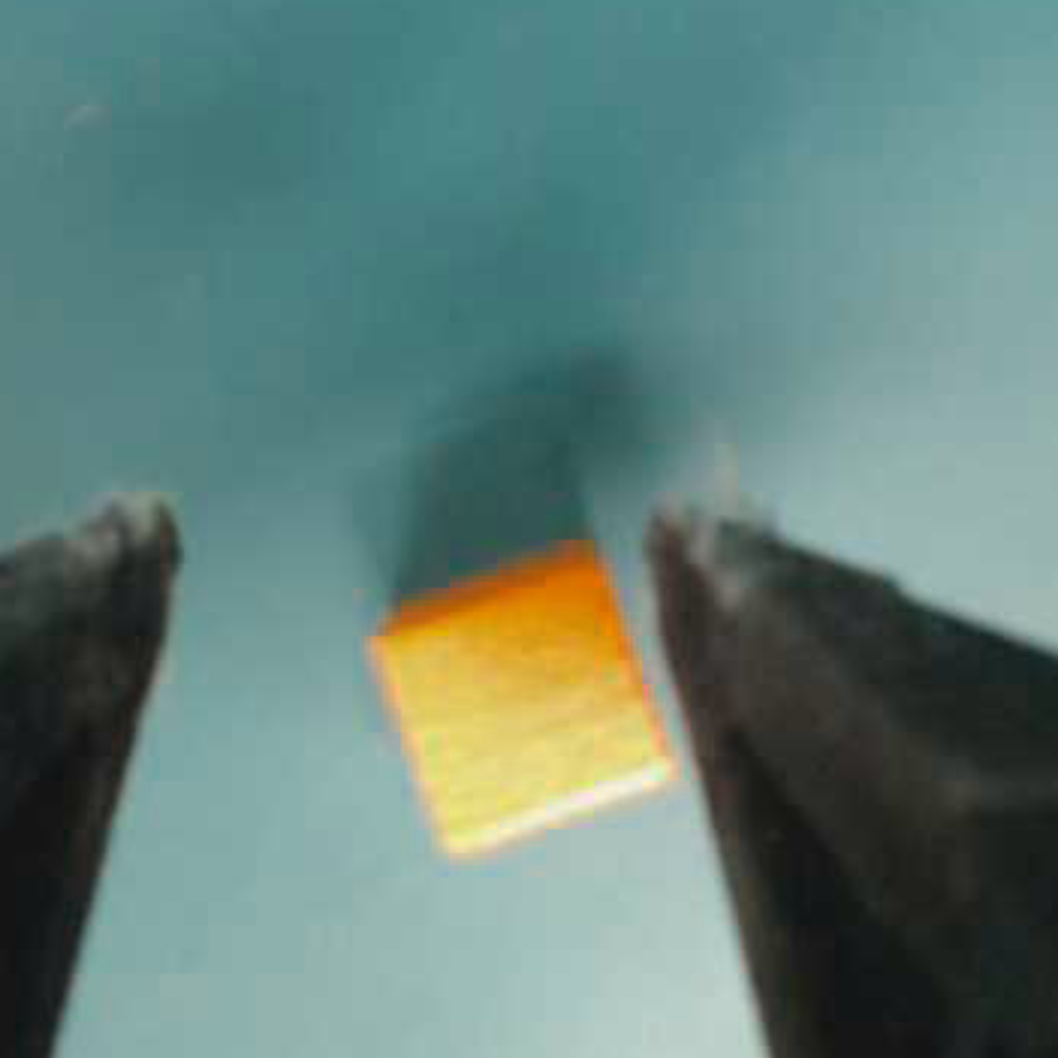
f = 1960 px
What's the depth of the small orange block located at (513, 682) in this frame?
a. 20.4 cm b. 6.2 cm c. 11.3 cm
a
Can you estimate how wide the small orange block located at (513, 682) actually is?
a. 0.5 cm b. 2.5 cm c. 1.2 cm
b
